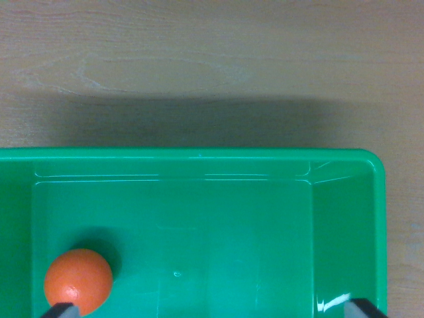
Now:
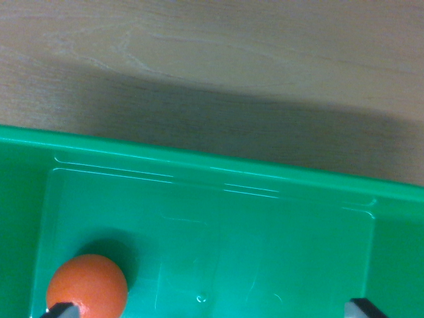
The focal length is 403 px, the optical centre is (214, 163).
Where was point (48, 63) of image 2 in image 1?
[18, 95]
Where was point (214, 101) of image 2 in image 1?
[165, 107]
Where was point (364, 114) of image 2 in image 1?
[290, 100]
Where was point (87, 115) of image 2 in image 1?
[59, 134]
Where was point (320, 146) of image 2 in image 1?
[258, 131]
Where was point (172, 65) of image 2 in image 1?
[124, 82]
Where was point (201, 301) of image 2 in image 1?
[178, 275]
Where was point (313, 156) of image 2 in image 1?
[254, 141]
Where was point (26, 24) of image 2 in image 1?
out of view
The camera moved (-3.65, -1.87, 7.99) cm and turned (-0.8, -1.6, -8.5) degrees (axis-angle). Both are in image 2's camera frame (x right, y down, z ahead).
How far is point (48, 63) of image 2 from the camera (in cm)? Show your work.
In image 1: (18, 95)
Lens distortion: small
With the camera's turn undone = (18, 95) rotated by (0.8, 1.6, 8.5) degrees = (44, 63)
Disparity in x = 44 − 48 = -4 px, too small to triangulate
Depth ≈ 41.5 cm
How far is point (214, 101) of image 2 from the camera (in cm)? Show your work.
In image 1: (165, 107)
Lens distortion: small
With the camera's turn undone = (165, 107) rotated by (0.8, 1.6, 8.5) degrees = (185, 96)
Disparity in x = 185 − 214 = -29 px
Pixels from centre = 185 − 214 = -29 px
Depth = (focal length × move right − pixels from centre × move ahead) / disparity = (403 × (-3.65) − (-29) × 7.99) / (-29) = (-1470.95 − (-231.71)) / (-29) = -1239.24 / (-29) = 42.7 cm
